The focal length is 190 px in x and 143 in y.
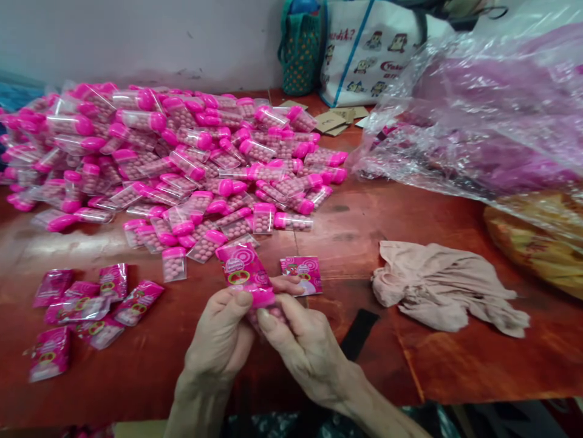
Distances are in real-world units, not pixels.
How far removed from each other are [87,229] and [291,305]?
0.443 m

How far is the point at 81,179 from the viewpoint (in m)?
0.314

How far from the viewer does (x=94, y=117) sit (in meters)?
0.316

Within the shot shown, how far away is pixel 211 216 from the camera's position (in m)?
0.355

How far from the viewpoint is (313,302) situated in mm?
287

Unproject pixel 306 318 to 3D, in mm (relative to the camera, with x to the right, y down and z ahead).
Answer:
(12, 117, 172)

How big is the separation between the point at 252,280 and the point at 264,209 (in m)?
0.191

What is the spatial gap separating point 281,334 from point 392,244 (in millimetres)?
256

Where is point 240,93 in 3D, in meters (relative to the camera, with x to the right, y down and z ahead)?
(-0.162, -0.520, 0.579)

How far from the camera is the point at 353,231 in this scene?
349 millimetres

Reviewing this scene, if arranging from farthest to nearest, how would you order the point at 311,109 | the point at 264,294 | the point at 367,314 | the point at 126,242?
1. the point at 311,109
2. the point at 126,242
3. the point at 367,314
4. the point at 264,294

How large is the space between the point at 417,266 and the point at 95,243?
549mm

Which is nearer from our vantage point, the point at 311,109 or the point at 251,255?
the point at 251,255

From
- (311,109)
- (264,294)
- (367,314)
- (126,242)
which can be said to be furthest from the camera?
(311,109)

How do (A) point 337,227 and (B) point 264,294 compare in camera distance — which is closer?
(B) point 264,294

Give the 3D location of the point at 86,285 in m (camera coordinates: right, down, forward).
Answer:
(-0.320, 0.138, 0.268)

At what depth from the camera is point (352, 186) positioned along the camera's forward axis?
39.8 cm

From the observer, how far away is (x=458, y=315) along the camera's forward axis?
268 millimetres

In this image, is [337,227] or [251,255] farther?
[337,227]

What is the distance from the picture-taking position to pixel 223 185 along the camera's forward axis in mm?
321

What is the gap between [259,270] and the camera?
18.5 cm

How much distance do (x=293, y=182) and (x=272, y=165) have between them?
0.064m

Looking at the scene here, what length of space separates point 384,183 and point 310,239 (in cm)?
21.8
